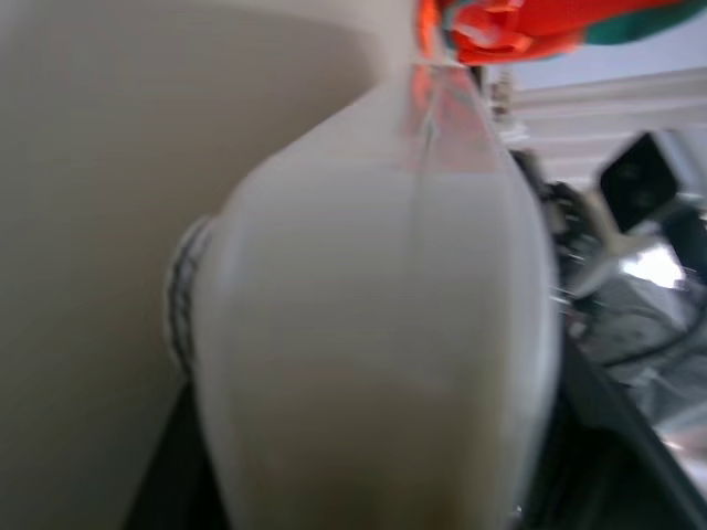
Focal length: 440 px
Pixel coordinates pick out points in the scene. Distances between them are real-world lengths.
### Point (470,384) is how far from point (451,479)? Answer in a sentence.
The distance is about 1.6 cm.

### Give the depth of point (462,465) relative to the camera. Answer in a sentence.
Its depth is about 6.7 cm.

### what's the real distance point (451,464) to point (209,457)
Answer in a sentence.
I'd say 3.7 cm.

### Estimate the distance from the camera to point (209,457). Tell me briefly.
Maybe 6.4 cm.

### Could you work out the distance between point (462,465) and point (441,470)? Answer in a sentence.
I'd say 0.3 cm.

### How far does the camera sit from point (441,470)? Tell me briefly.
Roughly 6.7 cm from the viewpoint.

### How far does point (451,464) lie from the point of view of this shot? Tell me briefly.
Looks like 6.7 cm.

